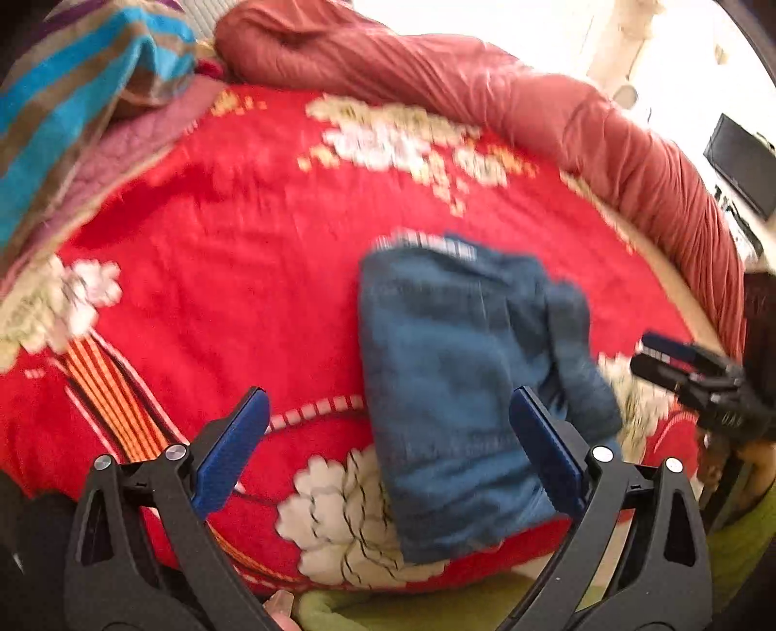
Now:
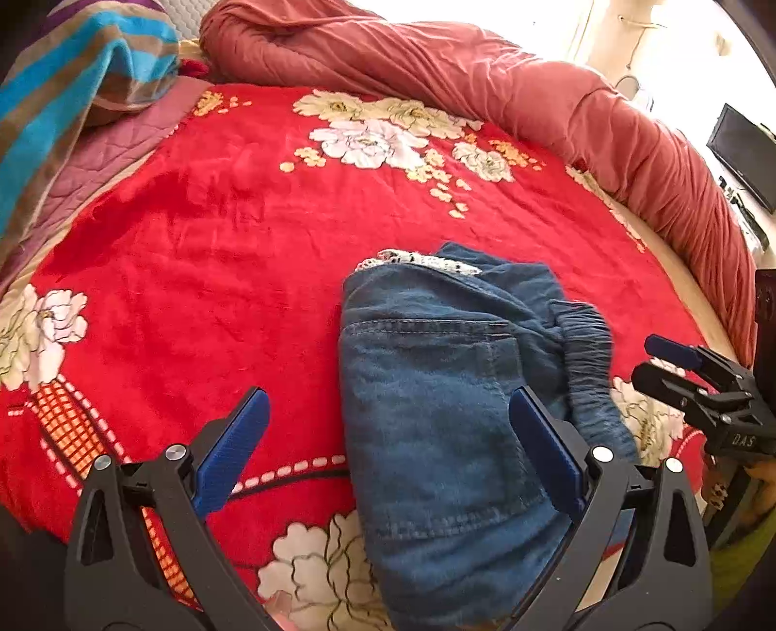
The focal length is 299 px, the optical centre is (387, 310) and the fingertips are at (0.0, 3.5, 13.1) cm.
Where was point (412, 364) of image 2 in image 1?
[422, 328]
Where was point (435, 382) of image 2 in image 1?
[441, 341]
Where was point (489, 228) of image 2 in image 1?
[485, 225]
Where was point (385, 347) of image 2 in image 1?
[398, 316]
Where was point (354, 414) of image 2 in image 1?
[373, 361]
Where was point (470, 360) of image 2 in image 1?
[470, 326]
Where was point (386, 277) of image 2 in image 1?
[396, 263]
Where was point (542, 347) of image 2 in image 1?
[534, 329]
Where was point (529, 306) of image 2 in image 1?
[522, 293]
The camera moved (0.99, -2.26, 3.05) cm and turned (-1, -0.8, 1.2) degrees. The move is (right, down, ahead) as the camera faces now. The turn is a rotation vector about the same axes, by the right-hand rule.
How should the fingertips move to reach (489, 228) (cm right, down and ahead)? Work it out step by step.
Same point in image 1: (485, 225)
Lens distortion: too large to triangulate
Depth by eye ~ 28.2 cm
Right of the camera ~ 10.3 cm
Down from the camera ~ -8.2 cm
From the fingertips = (right, down, depth) - fingertips = (10.3, -8.2, 28.2) - (0.0, 3.5, 13.1) = (10.3, -11.7, 15.1) cm
Between the fingers? no
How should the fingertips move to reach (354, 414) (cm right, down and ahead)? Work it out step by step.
Same point in image 1: (373, 361)
Lens distortion: too large to triangulate
Depth by eye ~ 12.4 cm
Right of the camera ~ -1.4 cm
Down from the camera ~ 4.5 cm
From the fingertips = (right, down, depth) - fingertips = (-1.4, 4.5, 12.4) - (0.0, 3.5, 13.1) = (-1.4, 1.0, -0.7) cm
Between the fingers? yes
